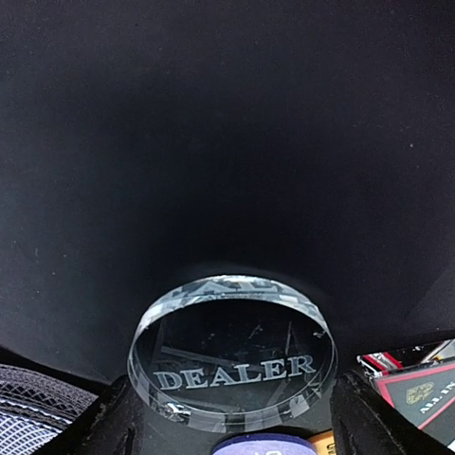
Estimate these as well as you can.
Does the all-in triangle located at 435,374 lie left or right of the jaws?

Aligning the TCP with the all-in triangle located at 435,374 requires a shift to the right.

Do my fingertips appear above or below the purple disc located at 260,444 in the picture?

In the picture, the fingertips are above the purple disc located at 260,444.

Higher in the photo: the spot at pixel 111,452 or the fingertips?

The fingertips are higher in the photo.

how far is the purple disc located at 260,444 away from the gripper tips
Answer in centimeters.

Right now, the purple disc located at 260,444 is 3.7 cm from the gripper tips.

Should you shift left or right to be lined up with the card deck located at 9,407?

In the photo, the card deck located at 9,407 is found to the left of the gripper.

